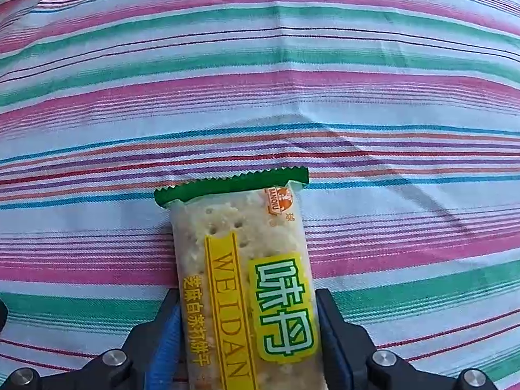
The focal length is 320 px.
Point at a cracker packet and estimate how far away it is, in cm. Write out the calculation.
Pixel: (247, 292)
Endpoints: (183, 322), (316, 305)
Size in the image = sqrt((316 - 183)^2 + (322 - 305)^2) = 134 px
Actual size: about 4.6 cm
Depth = focal length * actual size / size in the image = 320 * 4.6 / 134 = 11.0 cm
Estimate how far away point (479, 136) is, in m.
0.146
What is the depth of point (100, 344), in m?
0.117
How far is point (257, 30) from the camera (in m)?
0.175
